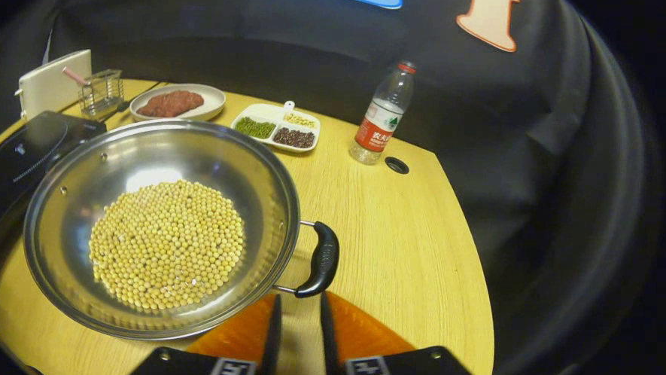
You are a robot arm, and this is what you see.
Guess how far point column 469, row 233 is from the lens. Reply in plain English.
Estimated at 14.6 inches.
Guess how far point column 181, row 228 is from the lens. Reply in plain English.
Estimated at 7.5 inches.
Guess how far the wooden table at column 409, row 260 is from the lens. Reply in plain English.
Estimated at 11.3 inches.
Guess how far point column 323, row 68 is from the lens. Reply in plain English.
Estimated at 18.9 inches.
Guess how far point column 418, row 81 is from the lens. Reply in plain English.
Estimated at 18.7 inches.
Guess how far point column 176, row 132 is from the lens. Reply in plain English.
Estimated at 8.8 inches.
How distant is point column 425, row 41 from the wooden table at column 409, row 260? Reply in plain English.
Roughly 19.2 inches in a straight line.
Find the real distance, not the image one, between point column 181, row 228 and point column 469, row 233. Reply in plain English.
Around 16.8 inches.
